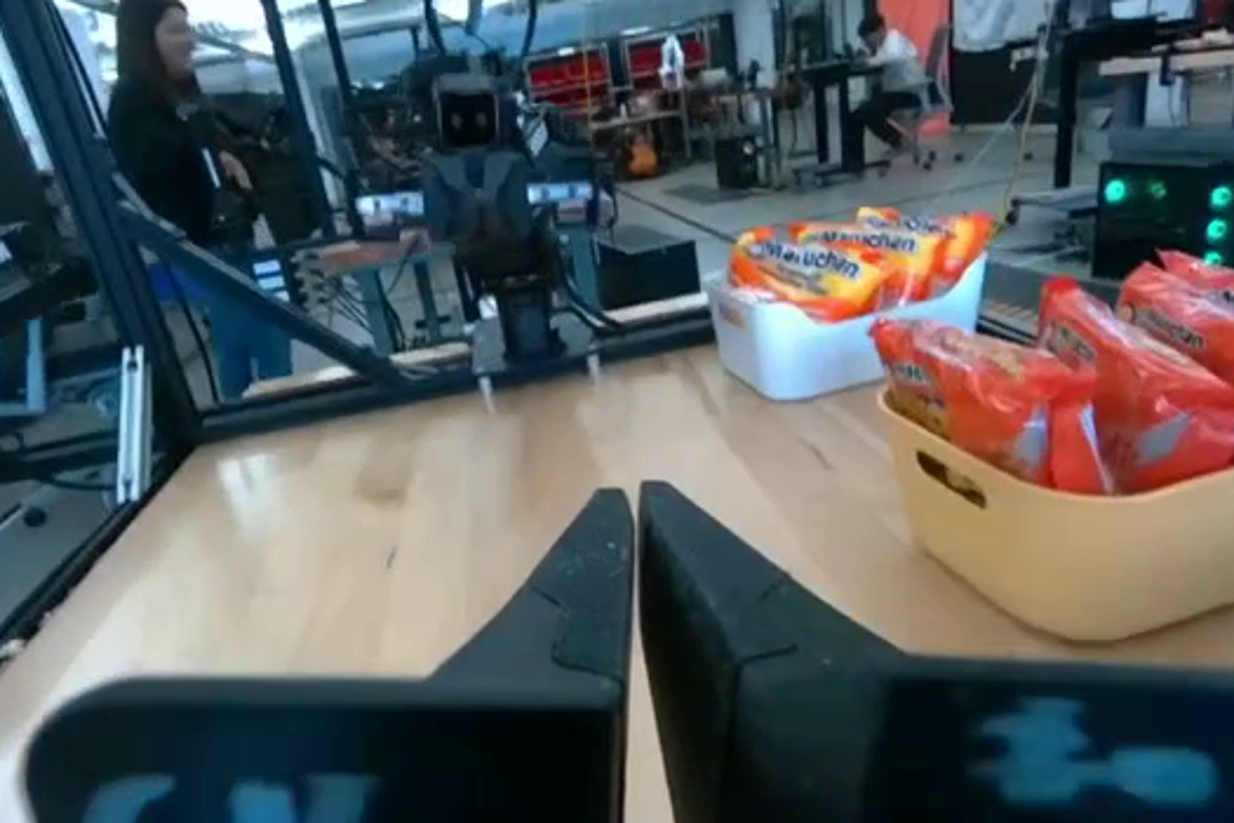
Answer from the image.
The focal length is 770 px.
Which of the orange-yellow packet at pixel (814, 276) or the orange Maruchan packet at pixel (990, 393) could a straight wire from the camera reach only using the longer length?
A) the orange Maruchan packet B) the orange-yellow packet
=> B) the orange-yellow packet
To retreat from the orange-yellow packet at pixel (814, 276), should a gripper at the image's centre head right or left in the picture?
A) right B) left
=> B) left
Could the gripper sweep through the whole left half of the photo and hit the orange-yellow packet at pixel (814, 276)?
A) yes B) no
=> B) no
If the camera may only move in a straight line, which of the orange Maruchan packet at pixel (990, 393) or the orange-yellow packet at pixel (814, 276) is the longer trip to bump?
A) the orange Maruchan packet B) the orange-yellow packet
=> B) the orange-yellow packet
